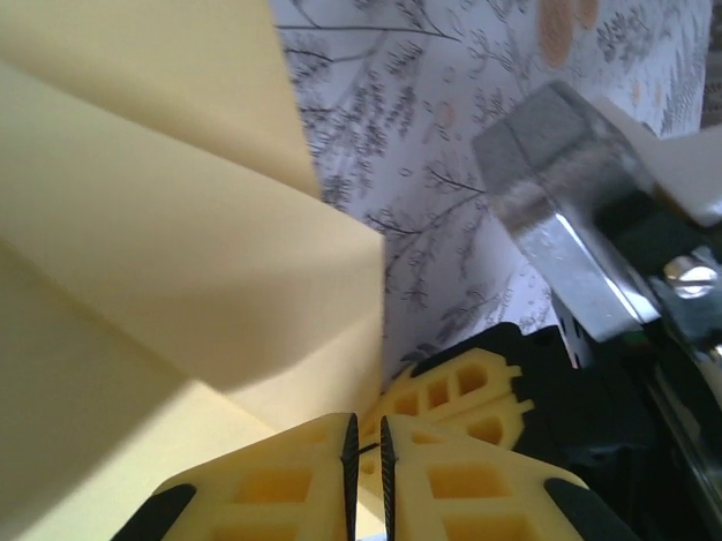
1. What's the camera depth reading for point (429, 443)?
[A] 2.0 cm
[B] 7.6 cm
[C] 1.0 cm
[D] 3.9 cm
[B] 7.6 cm
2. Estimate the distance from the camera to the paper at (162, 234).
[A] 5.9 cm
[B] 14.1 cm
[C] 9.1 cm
[C] 9.1 cm
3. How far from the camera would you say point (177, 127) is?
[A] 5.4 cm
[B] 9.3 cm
[B] 9.3 cm
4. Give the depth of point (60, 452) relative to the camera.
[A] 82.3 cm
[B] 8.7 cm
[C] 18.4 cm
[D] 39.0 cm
[B] 8.7 cm
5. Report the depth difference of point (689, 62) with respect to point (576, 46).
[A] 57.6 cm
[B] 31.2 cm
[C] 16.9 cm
[C] 16.9 cm
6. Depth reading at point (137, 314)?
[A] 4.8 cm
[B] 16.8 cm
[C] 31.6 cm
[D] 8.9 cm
[D] 8.9 cm
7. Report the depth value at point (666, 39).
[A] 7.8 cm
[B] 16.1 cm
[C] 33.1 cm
[C] 33.1 cm
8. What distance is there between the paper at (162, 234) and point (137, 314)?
1.7 cm
